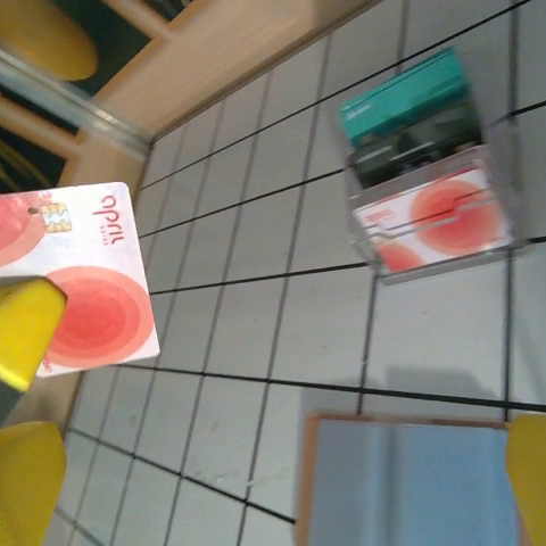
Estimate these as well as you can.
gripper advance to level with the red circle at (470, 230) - 196 mm.
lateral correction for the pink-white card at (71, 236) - Left by 76 mm.
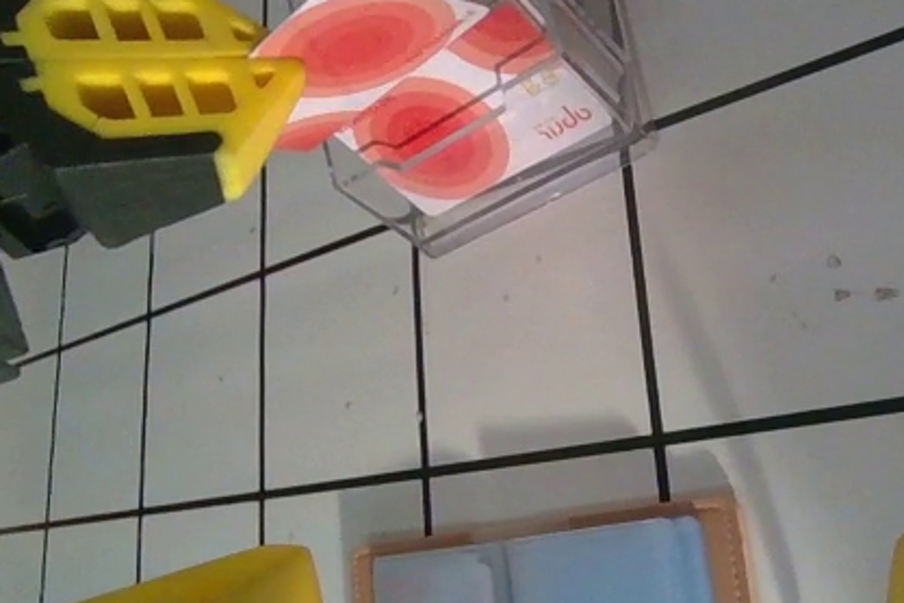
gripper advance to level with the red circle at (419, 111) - 208 mm.
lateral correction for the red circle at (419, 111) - Left by 56 mm.
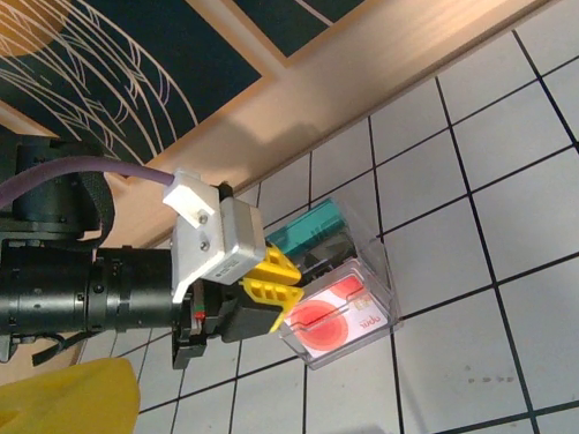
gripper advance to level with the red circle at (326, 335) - 255 mm.
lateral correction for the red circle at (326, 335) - Left by 22 mm.
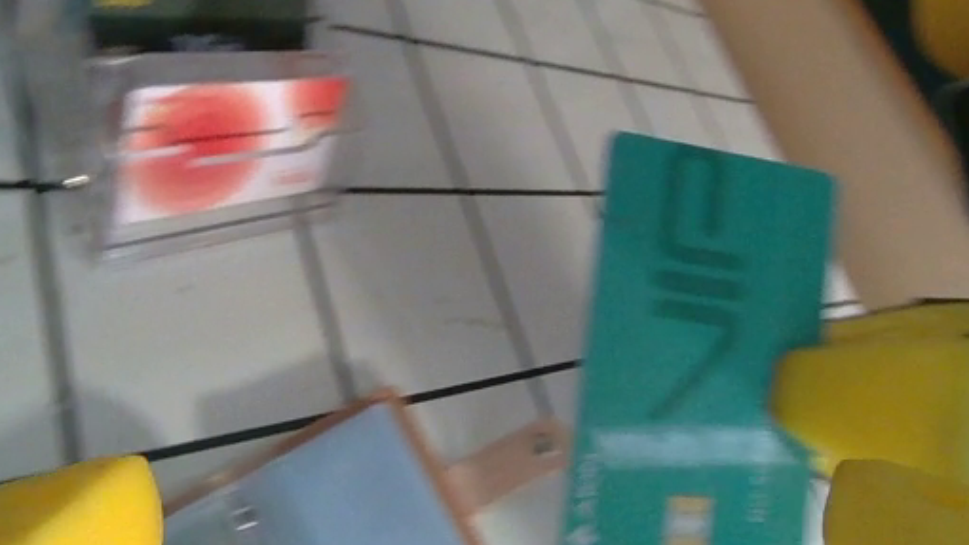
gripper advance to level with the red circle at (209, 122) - 184 mm.
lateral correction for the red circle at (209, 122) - Left by 98 mm.
